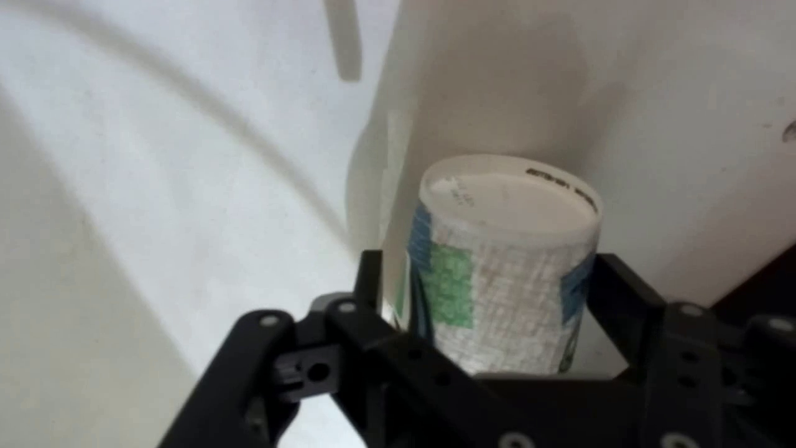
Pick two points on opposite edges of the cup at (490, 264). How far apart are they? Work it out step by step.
Actual size ≈ 5.7 cm
Opposite edges: (408, 248), (586, 284)
Size in pixels = √((586 − 408)² + (284 − 248)²) = 182 px
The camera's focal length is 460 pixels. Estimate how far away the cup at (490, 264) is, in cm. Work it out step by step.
Distance = focal length × actual size ÷ size in pixels = 460 × 5.7 ÷ 182 = 14.4 cm
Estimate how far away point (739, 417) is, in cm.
11.7
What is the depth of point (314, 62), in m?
0.15
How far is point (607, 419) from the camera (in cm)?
8.5
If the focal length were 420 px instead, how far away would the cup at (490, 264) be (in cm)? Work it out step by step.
Distance = focal length × actual size ÷ size in pixels = 420 × 5.7 ÷ 182 = 13.2 cm
